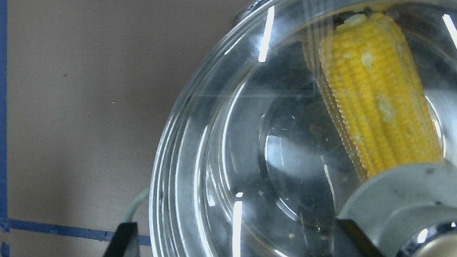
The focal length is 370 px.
Looking at the gripper, is the knob at (x=414, y=225) off to its left or its right? Right.
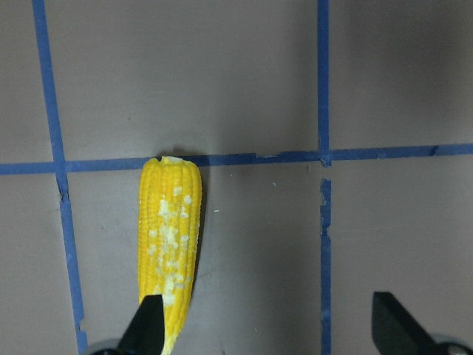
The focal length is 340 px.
Looking at the gripper, is the corn at (x=171, y=251) off to its left or its right? Left.
